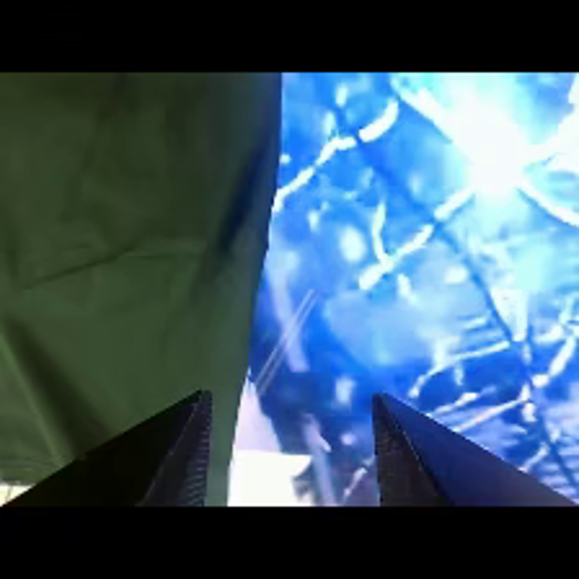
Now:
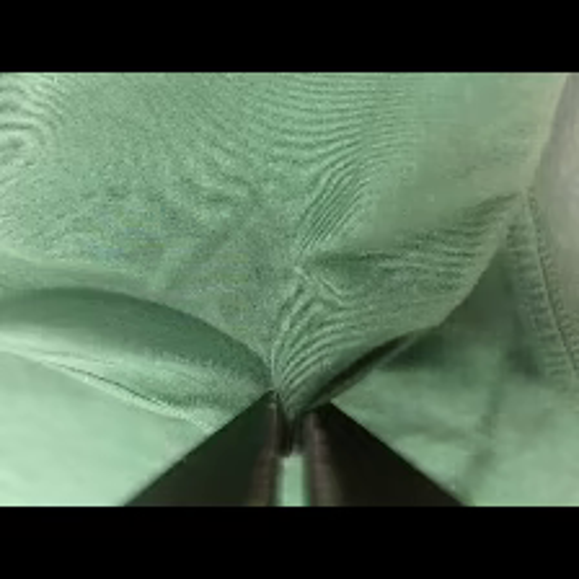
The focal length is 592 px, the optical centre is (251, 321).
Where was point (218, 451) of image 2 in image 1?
on the gripper
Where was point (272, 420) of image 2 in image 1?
on the gripper
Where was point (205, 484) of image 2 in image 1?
on the gripper
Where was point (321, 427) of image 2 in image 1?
on the gripper
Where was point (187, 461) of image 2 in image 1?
on the gripper
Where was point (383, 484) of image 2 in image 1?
on the gripper
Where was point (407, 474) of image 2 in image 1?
on the gripper
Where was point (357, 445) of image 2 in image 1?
on the gripper
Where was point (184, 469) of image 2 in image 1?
on the gripper
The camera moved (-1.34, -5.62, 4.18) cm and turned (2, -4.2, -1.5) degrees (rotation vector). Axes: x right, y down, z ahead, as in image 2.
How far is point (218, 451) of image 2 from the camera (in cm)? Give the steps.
In image 1: it moves with the camera, so can't triangulate
Estimated depth ≈ 12.2 cm
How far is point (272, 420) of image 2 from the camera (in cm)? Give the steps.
In image 1: it moves with the camera, so can't triangulate
Estimated depth ≈ 14.4 cm
